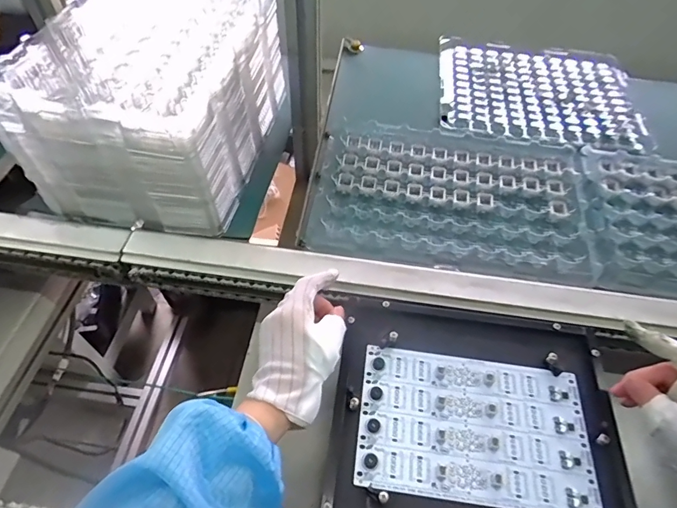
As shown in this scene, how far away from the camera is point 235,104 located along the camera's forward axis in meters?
0.508

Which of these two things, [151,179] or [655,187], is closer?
[151,179]

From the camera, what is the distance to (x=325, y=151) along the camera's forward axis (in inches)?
22.58

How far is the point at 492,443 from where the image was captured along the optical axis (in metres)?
0.382

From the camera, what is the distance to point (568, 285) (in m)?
0.478

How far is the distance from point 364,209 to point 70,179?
13.16 inches

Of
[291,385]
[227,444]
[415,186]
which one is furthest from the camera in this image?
[415,186]

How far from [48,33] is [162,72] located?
135 mm

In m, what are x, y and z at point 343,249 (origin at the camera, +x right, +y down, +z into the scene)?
(0.005, -0.005, 0.503)

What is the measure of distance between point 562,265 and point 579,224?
0.081 m

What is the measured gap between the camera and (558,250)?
0.502 m

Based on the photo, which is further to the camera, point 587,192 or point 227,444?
point 587,192

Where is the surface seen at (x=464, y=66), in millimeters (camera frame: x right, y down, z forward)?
(208, -309, 699)

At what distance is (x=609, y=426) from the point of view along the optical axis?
385 millimetres

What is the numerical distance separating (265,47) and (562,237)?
18.19 inches

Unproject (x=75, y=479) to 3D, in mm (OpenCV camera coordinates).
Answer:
(-460, 395, 740)

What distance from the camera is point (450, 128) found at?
61.5 cm

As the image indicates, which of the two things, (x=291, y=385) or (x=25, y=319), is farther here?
(x=25, y=319)

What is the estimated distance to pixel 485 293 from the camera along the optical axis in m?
0.469

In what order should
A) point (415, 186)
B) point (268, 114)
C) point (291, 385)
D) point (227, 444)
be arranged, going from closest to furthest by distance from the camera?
point (227, 444) → point (291, 385) → point (415, 186) → point (268, 114)

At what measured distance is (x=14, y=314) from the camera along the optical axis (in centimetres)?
57.9

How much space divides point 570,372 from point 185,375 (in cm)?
96.4

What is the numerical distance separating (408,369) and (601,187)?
14.21 inches
